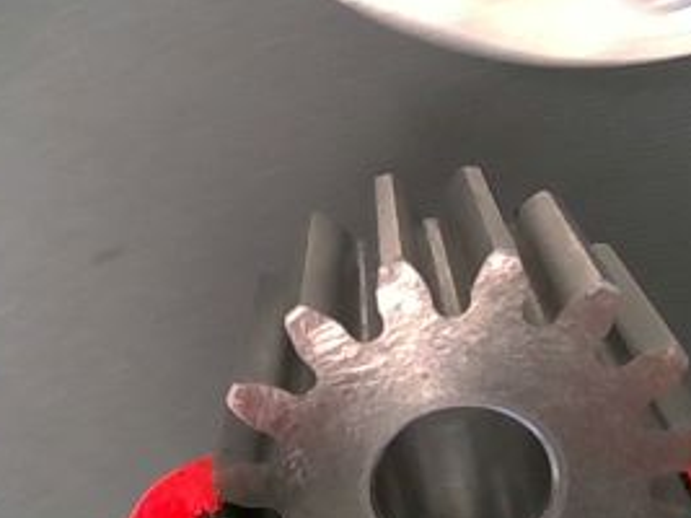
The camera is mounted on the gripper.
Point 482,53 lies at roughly 14.4 centimeters from the camera.
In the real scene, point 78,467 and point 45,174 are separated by 5.2 centimeters, point to point.
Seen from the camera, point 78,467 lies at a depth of 17.0 centimeters.
